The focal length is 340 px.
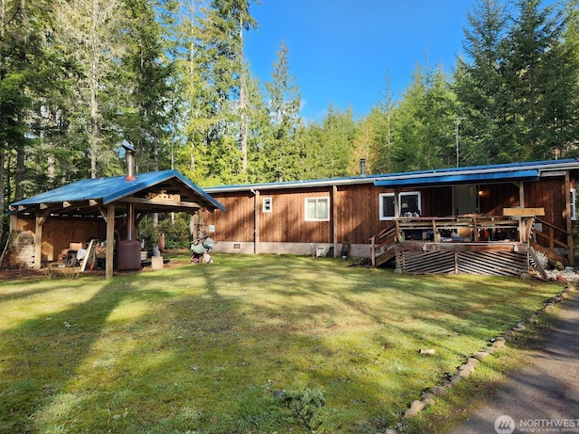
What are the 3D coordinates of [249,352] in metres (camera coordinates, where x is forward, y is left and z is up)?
(4.03, 0.47, -1.61)

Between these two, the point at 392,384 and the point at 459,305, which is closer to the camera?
the point at 392,384

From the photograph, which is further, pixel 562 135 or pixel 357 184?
pixel 562 135

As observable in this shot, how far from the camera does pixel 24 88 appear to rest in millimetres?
14332

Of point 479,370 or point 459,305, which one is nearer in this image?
point 479,370

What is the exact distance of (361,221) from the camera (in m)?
14.6

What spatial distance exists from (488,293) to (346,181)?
26.1 feet

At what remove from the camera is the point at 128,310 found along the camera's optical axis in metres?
6.05

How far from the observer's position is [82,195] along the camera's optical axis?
33.3ft

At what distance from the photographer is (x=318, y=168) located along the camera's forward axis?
36043 millimetres

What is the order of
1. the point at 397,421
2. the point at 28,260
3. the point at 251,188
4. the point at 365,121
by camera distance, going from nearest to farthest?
the point at 397,421, the point at 28,260, the point at 251,188, the point at 365,121

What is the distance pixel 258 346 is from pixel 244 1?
31049mm

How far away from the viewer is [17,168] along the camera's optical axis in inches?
598

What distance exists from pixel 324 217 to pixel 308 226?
0.92m

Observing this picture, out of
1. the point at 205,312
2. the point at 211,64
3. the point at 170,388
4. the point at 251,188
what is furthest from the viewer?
the point at 211,64

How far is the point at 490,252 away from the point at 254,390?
9393 mm

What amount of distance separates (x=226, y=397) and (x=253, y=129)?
1135 inches

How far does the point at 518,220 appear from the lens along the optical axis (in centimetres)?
1006

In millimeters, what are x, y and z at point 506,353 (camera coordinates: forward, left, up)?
(4106, -2636, -1660)

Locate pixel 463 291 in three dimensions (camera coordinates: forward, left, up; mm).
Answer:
(7897, -4082, -1740)

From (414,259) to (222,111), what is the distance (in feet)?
67.7

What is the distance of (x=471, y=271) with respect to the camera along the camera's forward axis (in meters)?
10.3

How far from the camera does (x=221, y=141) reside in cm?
2776
